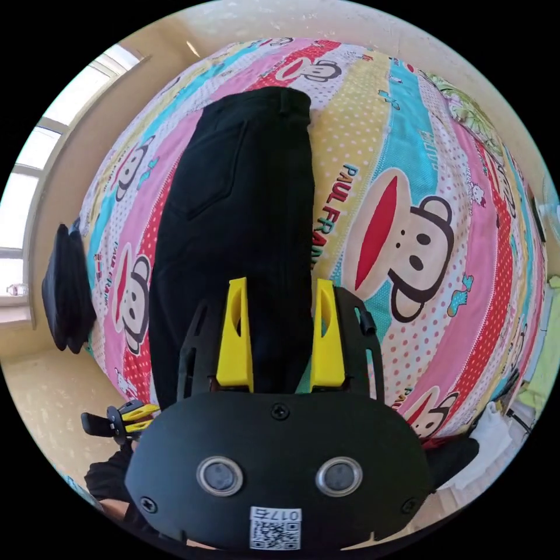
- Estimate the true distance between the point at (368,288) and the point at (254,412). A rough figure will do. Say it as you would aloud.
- Eighteen centimetres
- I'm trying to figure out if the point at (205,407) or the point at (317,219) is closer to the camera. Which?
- The point at (205,407)
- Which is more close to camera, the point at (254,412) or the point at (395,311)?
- The point at (254,412)
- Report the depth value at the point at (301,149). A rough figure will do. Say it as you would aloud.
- Sixteen centimetres
